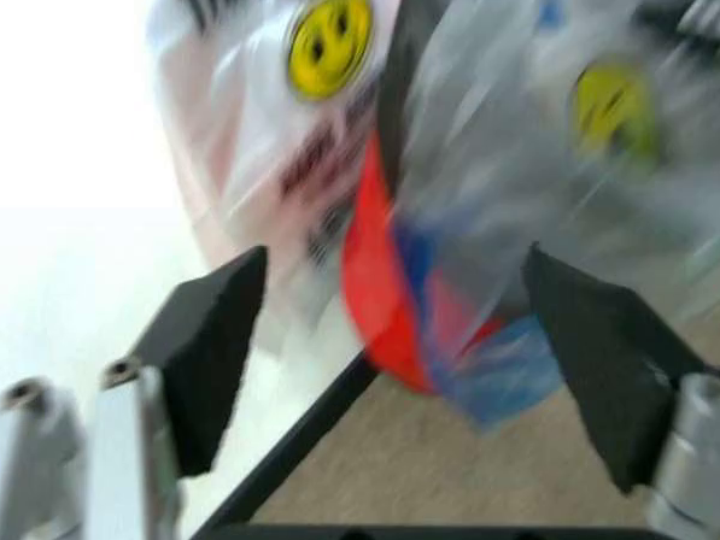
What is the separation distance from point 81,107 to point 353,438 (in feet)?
1.435

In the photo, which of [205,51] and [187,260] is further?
[187,260]

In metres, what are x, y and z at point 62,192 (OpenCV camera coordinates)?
(-0.252, -0.049, 0.329)

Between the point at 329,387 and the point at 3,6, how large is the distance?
45.3 centimetres

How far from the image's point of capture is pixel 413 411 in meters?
0.543

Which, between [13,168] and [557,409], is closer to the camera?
[13,168]

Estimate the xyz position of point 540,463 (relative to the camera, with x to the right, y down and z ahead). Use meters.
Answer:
(0.210, 0.168, 0.450)

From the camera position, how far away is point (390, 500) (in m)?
0.493

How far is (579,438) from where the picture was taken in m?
0.453

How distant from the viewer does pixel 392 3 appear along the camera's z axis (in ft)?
1.313

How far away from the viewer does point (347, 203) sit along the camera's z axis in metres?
0.435

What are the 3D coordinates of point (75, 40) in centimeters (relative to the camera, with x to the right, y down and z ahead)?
(-22.2, -13.5, 30.4)

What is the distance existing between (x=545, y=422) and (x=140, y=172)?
1.603ft

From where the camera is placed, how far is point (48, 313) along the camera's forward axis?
0.352 m

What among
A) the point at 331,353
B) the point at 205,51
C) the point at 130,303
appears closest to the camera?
the point at 205,51

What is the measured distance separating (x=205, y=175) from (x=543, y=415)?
43.2 cm

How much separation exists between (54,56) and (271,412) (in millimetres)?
374

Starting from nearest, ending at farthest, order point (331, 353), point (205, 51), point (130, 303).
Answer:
point (205, 51)
point (130, 303)
point (331, 353)

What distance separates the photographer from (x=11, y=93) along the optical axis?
0.294 m

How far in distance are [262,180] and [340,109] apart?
0.326 feet

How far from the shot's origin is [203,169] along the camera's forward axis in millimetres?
320

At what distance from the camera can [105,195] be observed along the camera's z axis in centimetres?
34.7

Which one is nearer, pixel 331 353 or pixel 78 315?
pixel 78 315
